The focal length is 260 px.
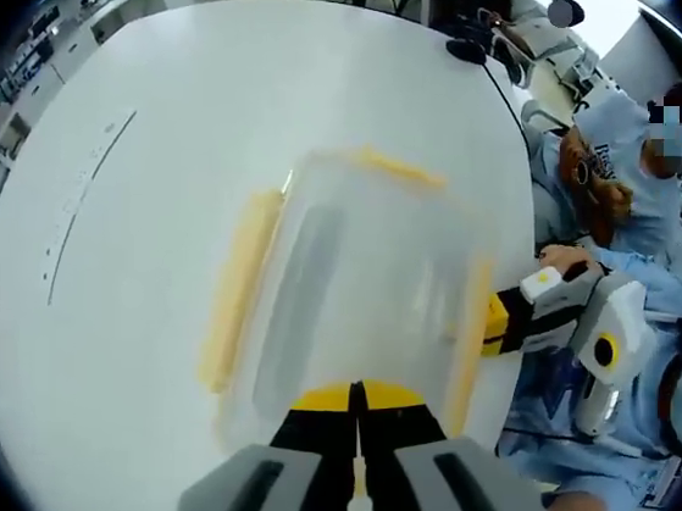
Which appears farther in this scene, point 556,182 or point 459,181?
point 556,182

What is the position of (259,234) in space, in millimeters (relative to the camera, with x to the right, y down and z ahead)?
(-43, -11, 130)

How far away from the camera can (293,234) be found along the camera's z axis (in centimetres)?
21.4

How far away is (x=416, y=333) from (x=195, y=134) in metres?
0.304

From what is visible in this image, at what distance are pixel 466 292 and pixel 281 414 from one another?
0.642 feet

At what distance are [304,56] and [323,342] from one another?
365 millimetres

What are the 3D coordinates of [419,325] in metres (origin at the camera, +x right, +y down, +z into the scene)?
(0.066, 0.059, 0.206)

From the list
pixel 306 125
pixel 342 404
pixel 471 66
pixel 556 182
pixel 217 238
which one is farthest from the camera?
pixel 556 182

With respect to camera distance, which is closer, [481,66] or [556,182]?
[481,66]

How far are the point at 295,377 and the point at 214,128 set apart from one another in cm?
26.4

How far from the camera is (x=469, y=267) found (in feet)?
0.739

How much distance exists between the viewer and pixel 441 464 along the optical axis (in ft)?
0.144

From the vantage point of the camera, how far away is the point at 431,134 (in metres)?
0.264

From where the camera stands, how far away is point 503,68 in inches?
14.35

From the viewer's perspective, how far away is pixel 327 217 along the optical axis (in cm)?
22.2

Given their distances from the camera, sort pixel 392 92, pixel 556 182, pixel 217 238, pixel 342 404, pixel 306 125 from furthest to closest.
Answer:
1. pixel 556 182
2. pixel 392 92
3. pixel 306 125
4. pixel 217 238
5. pixel 342 404

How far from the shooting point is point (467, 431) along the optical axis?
18.3cm

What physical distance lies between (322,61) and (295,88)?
0.075 m

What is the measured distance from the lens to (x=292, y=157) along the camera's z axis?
234 mm

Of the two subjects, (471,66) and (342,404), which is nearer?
(342,404)

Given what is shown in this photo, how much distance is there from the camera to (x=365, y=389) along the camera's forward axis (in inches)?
3.68

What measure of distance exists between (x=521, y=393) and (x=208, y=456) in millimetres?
382

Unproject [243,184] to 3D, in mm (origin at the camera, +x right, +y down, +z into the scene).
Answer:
(-91, -66, 221)
